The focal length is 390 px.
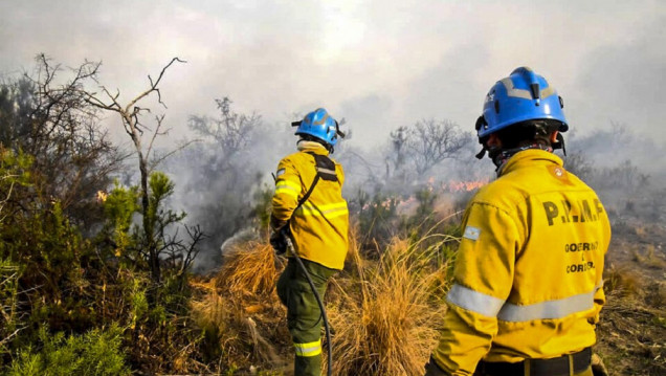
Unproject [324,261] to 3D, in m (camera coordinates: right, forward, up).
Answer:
(-0.07, 3.21, -0.61)

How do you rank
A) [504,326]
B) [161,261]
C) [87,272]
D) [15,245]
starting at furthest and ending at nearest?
1. [161,261]
2. [87,272]
3. [15,245]
4. [504,326]

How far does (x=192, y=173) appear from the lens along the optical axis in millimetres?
11820

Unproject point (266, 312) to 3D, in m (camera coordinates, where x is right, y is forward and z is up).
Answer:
(-0.82, 4.79, -1.54)

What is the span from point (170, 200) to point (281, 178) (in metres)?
7.82

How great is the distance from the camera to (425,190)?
8906mm

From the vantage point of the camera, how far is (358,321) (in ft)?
11.0

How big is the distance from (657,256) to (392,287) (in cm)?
729

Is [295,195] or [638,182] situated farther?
[638,182]

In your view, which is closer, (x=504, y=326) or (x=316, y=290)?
(x=504, y=326)

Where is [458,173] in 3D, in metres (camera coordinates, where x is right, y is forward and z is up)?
(4.52, 14.02, 0.53)

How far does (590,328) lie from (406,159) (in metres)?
12.9

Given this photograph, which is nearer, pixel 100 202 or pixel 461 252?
pixel 461 252

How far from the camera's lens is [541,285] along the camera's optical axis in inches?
55.2

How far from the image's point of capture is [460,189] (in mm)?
12133

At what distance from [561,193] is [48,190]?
432 centimetres

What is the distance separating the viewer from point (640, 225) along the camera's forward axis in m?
9.65

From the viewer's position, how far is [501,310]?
1442mm

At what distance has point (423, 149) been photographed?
14.9 m

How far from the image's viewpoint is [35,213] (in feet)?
10.1

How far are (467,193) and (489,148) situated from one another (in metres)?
9.55

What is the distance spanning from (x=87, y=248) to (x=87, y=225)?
1.91m

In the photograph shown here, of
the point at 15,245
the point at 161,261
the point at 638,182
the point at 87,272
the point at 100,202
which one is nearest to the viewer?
the point at 15,245
